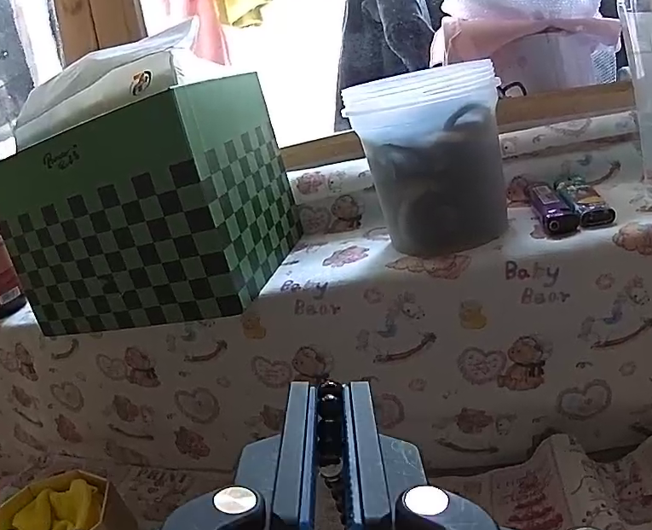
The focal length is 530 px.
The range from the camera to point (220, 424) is 37.0 cm.
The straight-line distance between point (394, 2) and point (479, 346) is 48.7 cm.
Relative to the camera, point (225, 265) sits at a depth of 28.8 cm.
